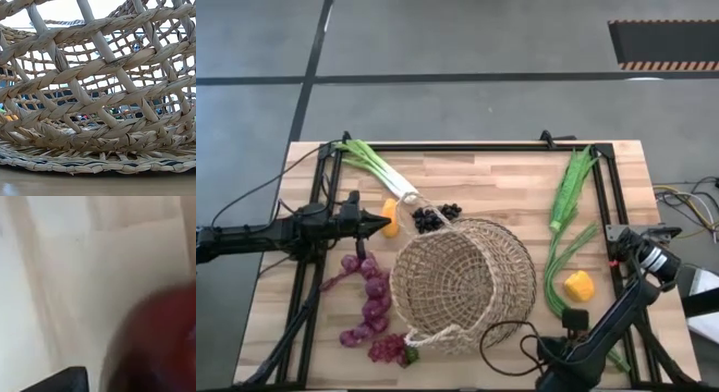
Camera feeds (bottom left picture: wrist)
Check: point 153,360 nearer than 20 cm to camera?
yep

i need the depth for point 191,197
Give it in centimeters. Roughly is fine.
13 cm

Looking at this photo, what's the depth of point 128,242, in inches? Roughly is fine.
6 in

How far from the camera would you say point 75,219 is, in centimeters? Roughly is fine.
14 cm

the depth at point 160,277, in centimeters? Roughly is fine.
15 cm

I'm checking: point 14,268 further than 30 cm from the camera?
nope

